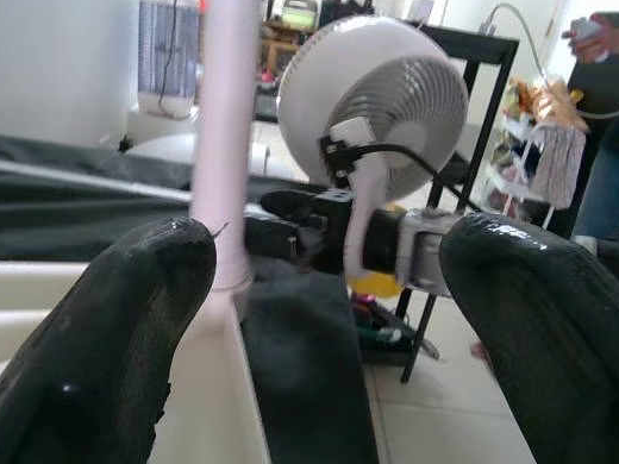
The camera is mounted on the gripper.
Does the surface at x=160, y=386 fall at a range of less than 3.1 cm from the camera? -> No.
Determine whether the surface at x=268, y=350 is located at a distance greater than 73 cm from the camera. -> No.
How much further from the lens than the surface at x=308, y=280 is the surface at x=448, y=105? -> It's 10.3 cm deeper.
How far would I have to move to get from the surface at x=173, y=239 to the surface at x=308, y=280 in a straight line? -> ~34.5 cm
